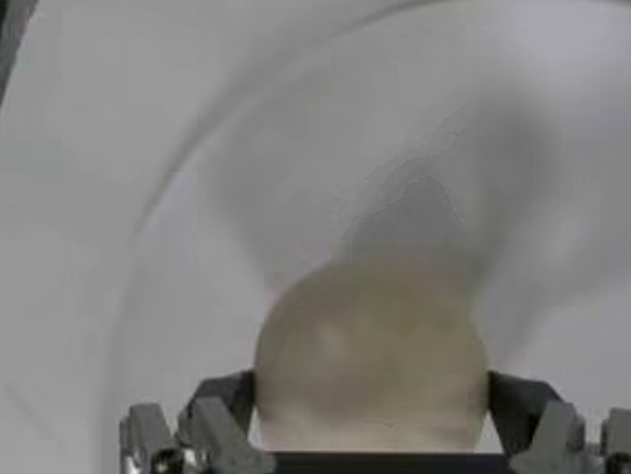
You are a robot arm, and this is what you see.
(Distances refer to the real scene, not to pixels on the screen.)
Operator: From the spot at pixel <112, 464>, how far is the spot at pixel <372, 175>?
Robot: 15.0 centimeters
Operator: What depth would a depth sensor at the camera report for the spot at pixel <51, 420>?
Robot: Around 28.7 centimeters.
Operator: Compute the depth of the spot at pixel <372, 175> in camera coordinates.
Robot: That's 26.4 centimeters.
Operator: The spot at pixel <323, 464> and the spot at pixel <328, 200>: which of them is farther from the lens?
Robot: That's the spot at pixel <328, 200>.
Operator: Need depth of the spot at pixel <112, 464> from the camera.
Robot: Looks like 26.8 centimeters.
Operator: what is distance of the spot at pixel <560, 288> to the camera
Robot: 26.4 centimeters, roughly.
